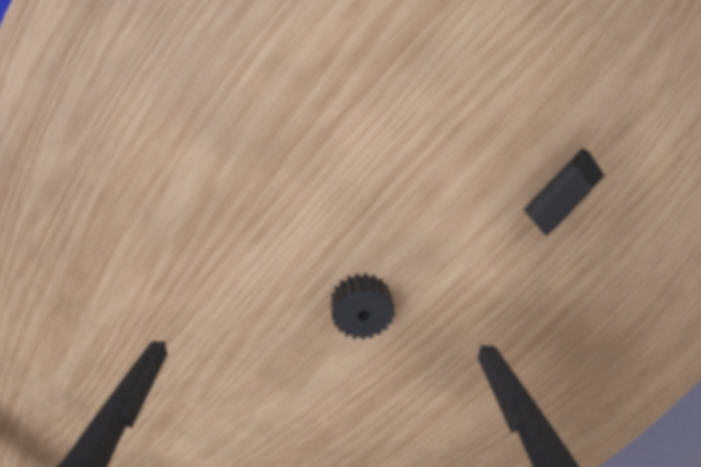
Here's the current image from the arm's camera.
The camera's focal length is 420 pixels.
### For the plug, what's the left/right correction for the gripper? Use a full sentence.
The lateral move that lines the hand up with the plug is 4.9 in right.

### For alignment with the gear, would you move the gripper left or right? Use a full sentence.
The lateral correction needed for the gear is to the right.

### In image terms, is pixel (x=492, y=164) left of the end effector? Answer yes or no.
No

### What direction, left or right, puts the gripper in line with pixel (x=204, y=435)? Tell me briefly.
Pixel (x=204, y=435) lies to the gripper's left.

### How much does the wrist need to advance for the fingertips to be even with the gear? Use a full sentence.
Moving straight along its axis, the tool tip reaches the level of the gear after 2.9 in.

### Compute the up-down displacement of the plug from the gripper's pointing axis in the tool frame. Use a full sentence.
In the gripper's own frame, the plug's up/down displacement from the approach line is 1.3 in up.

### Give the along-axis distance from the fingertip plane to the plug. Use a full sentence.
Depth-wise, along the approach, the plug lies in front of the fingers by 3.1 in.

